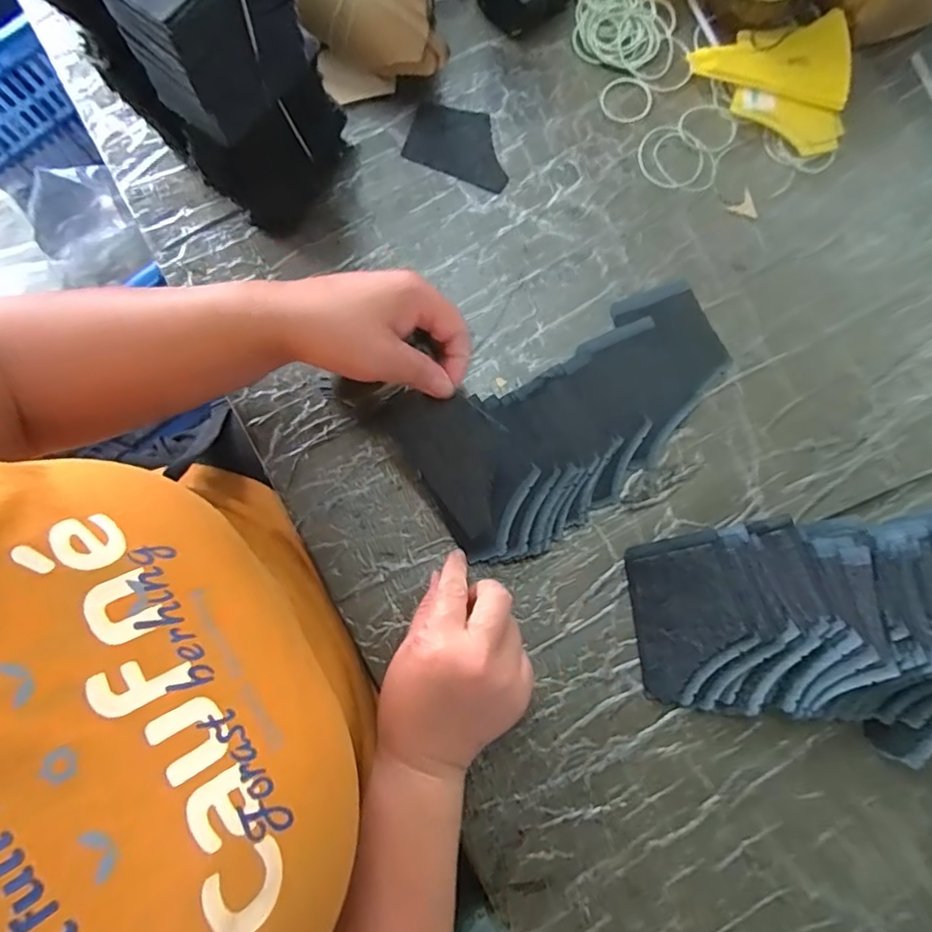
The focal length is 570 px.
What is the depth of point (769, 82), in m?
0.449
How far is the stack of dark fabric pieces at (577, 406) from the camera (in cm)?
41.8
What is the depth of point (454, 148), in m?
0.471
